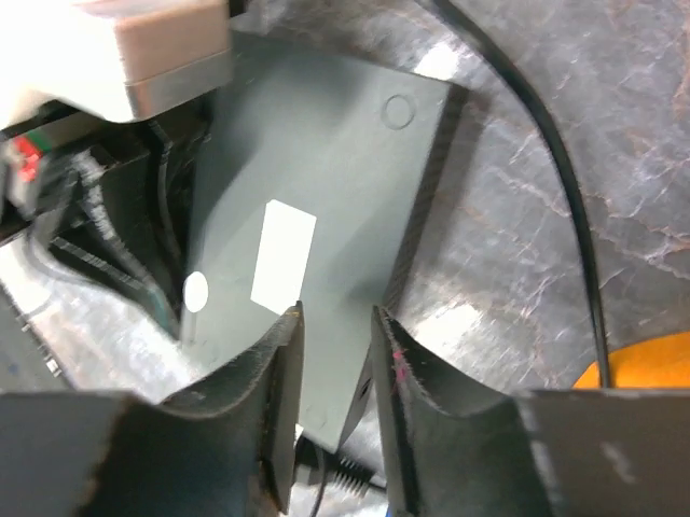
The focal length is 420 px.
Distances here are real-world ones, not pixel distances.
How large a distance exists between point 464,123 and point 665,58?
0.06 metres

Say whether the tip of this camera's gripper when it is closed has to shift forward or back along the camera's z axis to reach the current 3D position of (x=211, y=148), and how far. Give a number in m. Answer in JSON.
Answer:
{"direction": "forward", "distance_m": 0.025}

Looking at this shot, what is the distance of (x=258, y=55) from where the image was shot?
0.15 meters

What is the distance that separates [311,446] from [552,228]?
157 millimetres

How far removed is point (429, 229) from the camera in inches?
6.58

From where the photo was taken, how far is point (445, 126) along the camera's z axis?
0.14 meters

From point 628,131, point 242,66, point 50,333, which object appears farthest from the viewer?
point 50,333

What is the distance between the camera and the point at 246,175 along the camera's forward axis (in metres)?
0.17

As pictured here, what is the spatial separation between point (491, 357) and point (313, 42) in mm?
146

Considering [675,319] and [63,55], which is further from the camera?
[675,319]

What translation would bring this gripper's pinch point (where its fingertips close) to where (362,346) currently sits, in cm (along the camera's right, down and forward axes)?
(1.0, 1.3, 1.7)

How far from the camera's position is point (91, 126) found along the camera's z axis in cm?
13.9

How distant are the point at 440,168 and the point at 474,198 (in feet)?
0.06

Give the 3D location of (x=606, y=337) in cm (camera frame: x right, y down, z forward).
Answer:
(9.1, 2.7, 14.5)

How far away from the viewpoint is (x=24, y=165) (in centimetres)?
13.4

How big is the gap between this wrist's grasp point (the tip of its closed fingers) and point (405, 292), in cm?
4.2

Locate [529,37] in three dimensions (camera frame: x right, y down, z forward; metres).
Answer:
(0.060, -0.072, 0.134)

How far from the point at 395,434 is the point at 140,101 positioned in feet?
0.32

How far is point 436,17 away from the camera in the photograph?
146mm

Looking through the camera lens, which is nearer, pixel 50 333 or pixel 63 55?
pixel 63 55

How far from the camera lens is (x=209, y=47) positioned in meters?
0.11

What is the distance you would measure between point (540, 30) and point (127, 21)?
0.391ft

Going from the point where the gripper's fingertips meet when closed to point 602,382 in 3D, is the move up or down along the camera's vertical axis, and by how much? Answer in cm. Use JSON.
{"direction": "down", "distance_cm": 2.2}

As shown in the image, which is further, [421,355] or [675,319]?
[675,319]

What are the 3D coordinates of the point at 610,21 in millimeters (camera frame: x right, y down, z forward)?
(79, -71, 124)

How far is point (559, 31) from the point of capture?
13.0 centimetres

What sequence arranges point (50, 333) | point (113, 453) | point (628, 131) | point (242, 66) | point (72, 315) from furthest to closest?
point (50, 333) → point (72, 315) → point (242, 66) → point (628, 131) → point (113, 453)
